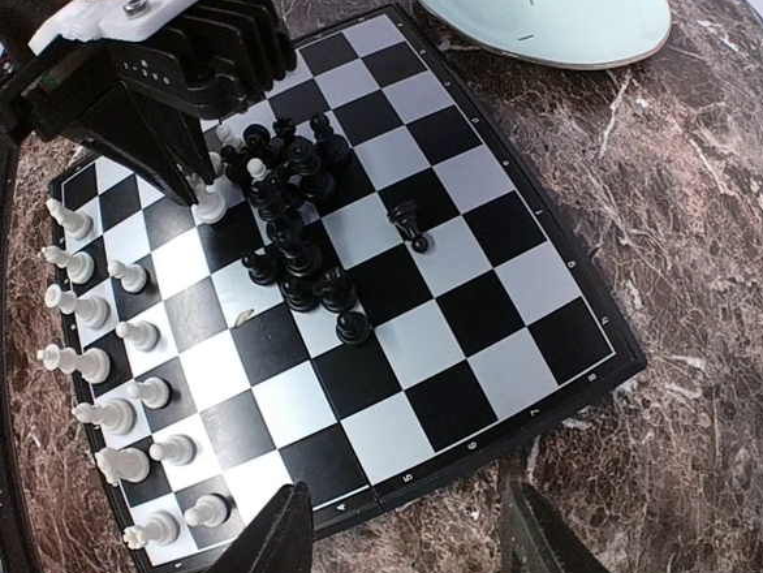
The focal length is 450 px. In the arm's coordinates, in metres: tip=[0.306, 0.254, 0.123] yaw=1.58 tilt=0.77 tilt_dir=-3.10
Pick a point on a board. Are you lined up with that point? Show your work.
Board: at (501, 334)
Spot straight below the gripper: (414, 466)
Gap right in the picture ~ 0.040 m
Gap up in the picture ~ 0.059 m
Picture right, in the arm's axes = (cos(yaw), sin(yaw)) = (cos(1.58), sin(1.58)) = (-0.009, 1.000)
Picture up, in the arm's axes = (-sin(yaw), cos(yaw)) = (-1.000, -0.009)
Move = gap right * picture right + gap up * picture up = 0.040 * (-0.009, 1.000) + 0.059 * (-1.000, -0.009) = (-0.059, 0.039) m
New position = tip + move = (0.306, 0.254) + (-0.059, 0.039) = (0.247, 0.293) m
Distance to move = sqrt((-0.059)**2 + 0.039**2) = 0.071 m
Lined up (within 0.02 m)? 0.071 >= 0.02, so no
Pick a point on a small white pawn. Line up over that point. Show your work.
Small white pawn: at (132, 275)
Spot straight below the gripper: (414, 466)
Gap right in the picture ~ -0.150 m
Gap up in the picture ~ 0.088 m
Picture right, in the arm's axes = (cos(yaw), sin(yaw)) = (cos(1.58), sin(1.58)) = (-0.009, 1.000)
Picture up, in the arm's axes = (-sin(yaw), cos(yaw)) = (-1.000, -0.009)
Move = gap right * picture right + gap up * picture up = -0.150 * (-0.009, 1.000) + 0.088 * (-1.000, -0.009) = (-0.087, -0.151) m
New position = tip + move = (0.306, 0.254) + (-0.087, -0.151) = (0.219, 0.103) m
Distance to move = sqrt((-0.087)**2 + (-0.151)**2) = 0.174 m
Lined up to begin with (within 0.02 m)? 0.174 >= 0.02, so no
